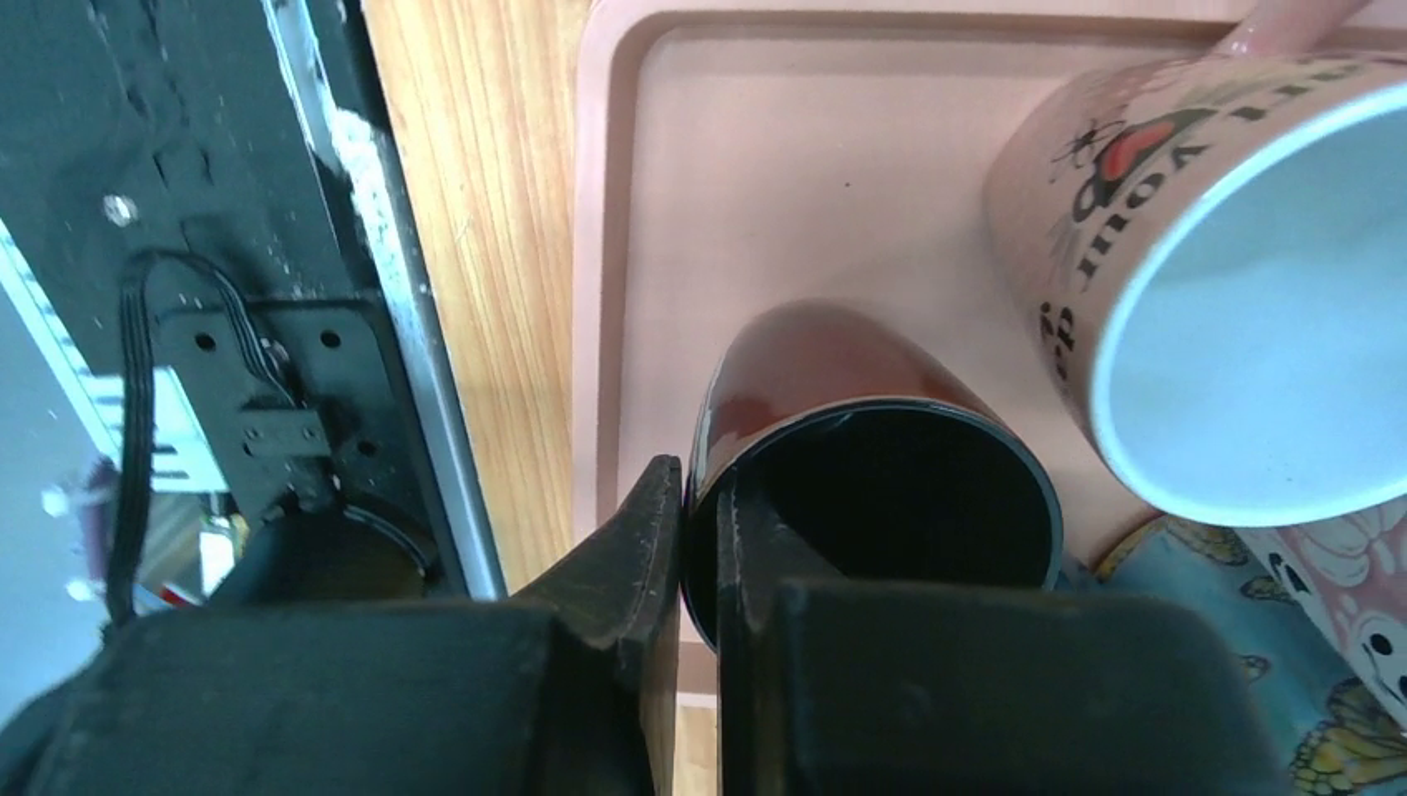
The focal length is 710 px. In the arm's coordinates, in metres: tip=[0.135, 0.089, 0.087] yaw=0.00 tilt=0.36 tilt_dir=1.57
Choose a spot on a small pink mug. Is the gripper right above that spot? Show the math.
Small pink mug: at (1198, 178)
Spot straight below the gripper: (677, 347)
Offset right in the picture ≈ 0.072 m
Offset up in the picture ≈ 0.068 m
Picture right, in the arm's axes = (cos(yaw), sin(yaw)) = (cos(0.00), sin(0.00)) = (1.000, 0.000)
Picture up, in the arm's axes = (-sin(yaw), cos(yaw)) = (0.000, 1.000)
Move = offset right · picture right + offset up · picture up = 0.072 · (1.000, 0.000) + 0.068 · (0.000, 1.000) = (0.072, 0.068) m
New position = tip + move = (0.135, 0.089) + (0.072, 0.068) = (0.207, 0.157) m
Distance to move = √(0.072² + 0.068²) = 0.099 m
Lined up (within 0.02 m)? 0.099 ≥ 0.02, so no
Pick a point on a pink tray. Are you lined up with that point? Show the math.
Pink tray: at (793, 125)
Spot straight below the gripper: (677, 347)
Offset right in the picture ≈ 0.030 m
Offset up in the picture ≈ 0.061 m
Picture right, in the arm's axes = (cos(yaw), sin(yaw)) = (cos(0.00), sin(0.00)) = (1.000, 0.000)
Picture up, in the arm's axes = (-sin(yaw), cos(yaw)) = (0.000, 1.000)
Move = offset right · picture right + offset up · picture up = 0.030 · (1.000, 0.000) + 0.061 · (0.000, 1.000) = (0.030, 0.061) m
New position = tip + move = (0.135, 0.089) + (0.030, 0.061) = (0.165, 0.150) m
Distance to move = √(0.030² + 0.061²) = 0.068 m
Lined up (within 0.02 m)? 0.068 ≥ 0.02, so no
